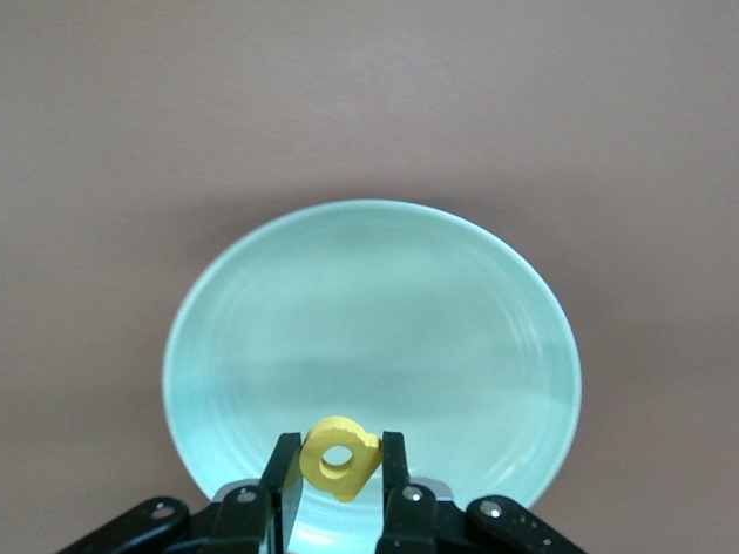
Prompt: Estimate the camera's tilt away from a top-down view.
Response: Approx. 15 degrees.

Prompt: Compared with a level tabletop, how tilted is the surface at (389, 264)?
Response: Approx. 12 degrees.

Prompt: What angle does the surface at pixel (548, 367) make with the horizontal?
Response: Approx. 36 degrees.

